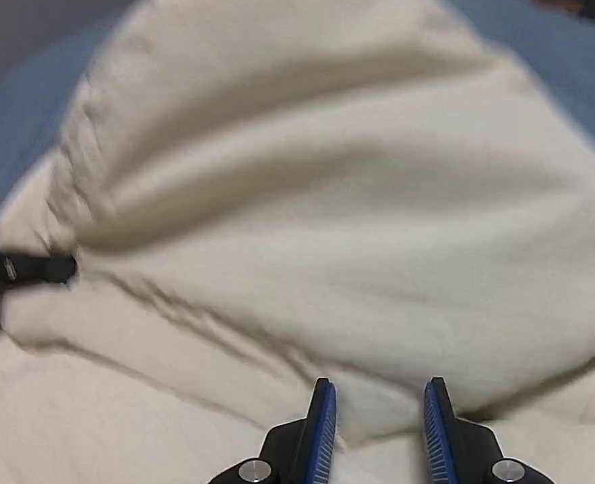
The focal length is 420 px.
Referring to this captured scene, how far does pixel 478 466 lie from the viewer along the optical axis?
0.235 feet

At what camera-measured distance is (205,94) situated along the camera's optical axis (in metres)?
0.142

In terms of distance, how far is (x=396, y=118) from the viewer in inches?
5.02

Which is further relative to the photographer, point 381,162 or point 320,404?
point 381,162

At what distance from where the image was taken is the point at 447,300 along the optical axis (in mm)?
119

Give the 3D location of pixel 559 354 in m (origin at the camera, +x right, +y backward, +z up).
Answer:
(0.082, -0.109, -0.035)

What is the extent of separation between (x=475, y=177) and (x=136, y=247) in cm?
13.3

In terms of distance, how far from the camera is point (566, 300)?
0.365 feet

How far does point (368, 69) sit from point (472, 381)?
4.28 inches

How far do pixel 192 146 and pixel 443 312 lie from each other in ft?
0.348

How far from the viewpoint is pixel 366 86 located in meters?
0.135

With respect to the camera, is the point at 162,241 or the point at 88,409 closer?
the point at 88,409

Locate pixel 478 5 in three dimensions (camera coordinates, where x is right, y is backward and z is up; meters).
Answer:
(0.247, -0.508, 0.366)

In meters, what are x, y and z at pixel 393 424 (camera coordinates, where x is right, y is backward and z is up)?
(0.028, -0.114, -0.055)

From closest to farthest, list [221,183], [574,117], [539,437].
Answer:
[539,437] < [221,183] < [574,117]

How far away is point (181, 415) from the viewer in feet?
0.396

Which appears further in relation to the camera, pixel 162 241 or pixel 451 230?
pixel 162 241

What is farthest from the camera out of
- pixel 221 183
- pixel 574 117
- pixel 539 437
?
pixel 574 117

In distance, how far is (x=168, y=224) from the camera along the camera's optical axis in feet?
0.512

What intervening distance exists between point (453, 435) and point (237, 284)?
8.4 centimetres

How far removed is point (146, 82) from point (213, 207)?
5.9 centimetres

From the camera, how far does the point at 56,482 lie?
0.100 metres
